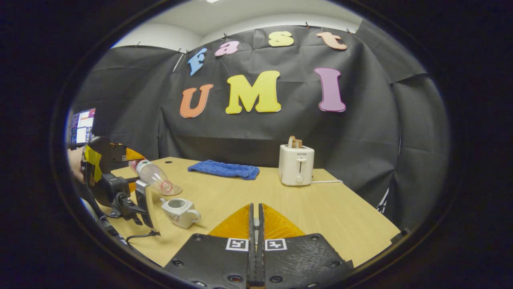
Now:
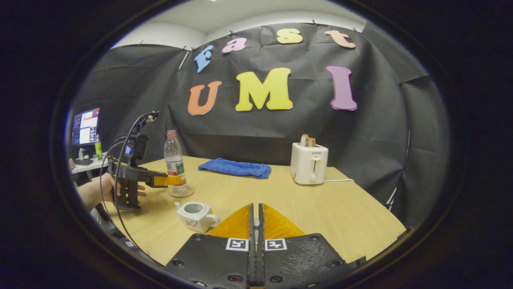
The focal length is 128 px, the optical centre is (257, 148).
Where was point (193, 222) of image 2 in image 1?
[175, 216]
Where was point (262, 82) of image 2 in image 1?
[251, 85]
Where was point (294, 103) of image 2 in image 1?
[282, 105]
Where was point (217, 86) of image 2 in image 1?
[208, 89]
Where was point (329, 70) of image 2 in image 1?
[317, 72]
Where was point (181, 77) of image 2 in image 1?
[174, 80]
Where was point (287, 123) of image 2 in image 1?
[276, 126]
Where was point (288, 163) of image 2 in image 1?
[276, 165]
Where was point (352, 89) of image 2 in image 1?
[341, 91]
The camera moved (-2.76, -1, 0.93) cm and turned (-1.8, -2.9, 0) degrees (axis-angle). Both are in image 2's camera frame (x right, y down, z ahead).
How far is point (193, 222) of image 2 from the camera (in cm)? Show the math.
In image 1: (175, 216)
Lens distortion: too large to triangulate
Depth by eye ≈ 17.6 cm
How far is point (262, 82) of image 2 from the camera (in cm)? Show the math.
In image 1: (251, 85)
Lens distortion: too large to triangulate
Depth by eye ≈ 69.6 cm
